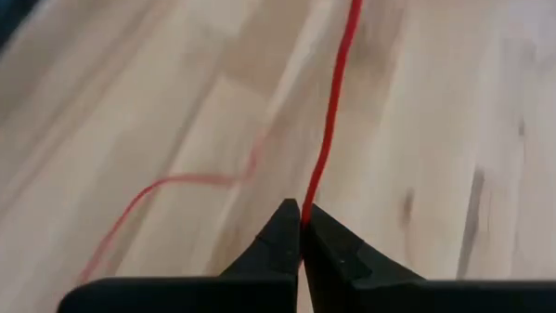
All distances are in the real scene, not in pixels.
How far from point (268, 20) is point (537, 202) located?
27.3cm

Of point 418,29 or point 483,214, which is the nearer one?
point 483,214

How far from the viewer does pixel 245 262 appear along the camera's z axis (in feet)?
0.206

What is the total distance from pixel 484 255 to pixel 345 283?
23.0cm

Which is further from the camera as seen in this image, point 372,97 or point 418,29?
point 418,29

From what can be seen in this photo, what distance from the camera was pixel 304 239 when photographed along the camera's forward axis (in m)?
0.089

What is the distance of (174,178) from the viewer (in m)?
0.201

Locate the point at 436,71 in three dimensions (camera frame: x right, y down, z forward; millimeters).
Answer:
(142, -75, 271)

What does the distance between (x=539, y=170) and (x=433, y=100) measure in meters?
0.112

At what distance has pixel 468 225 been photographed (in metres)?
0.235

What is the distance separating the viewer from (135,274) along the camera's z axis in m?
0.181

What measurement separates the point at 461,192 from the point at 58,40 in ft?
1.071

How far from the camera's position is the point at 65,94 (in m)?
0.202

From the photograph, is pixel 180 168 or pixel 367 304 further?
pixel 180 168

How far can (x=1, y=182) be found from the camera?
18.0cm

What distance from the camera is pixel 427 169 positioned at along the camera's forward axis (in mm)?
242

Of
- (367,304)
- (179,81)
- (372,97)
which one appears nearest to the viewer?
(367,304)

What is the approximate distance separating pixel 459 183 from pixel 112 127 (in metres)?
0.267

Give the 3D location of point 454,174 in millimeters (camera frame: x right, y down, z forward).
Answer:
(143, 14, 246)

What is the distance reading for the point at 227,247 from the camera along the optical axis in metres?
0.196

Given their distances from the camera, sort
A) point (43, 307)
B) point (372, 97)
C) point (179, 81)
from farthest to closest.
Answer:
point (372, 97) → point (179, 81) → point (43, 307)

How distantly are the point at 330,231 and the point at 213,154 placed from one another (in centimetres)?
14.6

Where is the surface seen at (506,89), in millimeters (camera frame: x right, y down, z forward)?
(212, -62, 282)
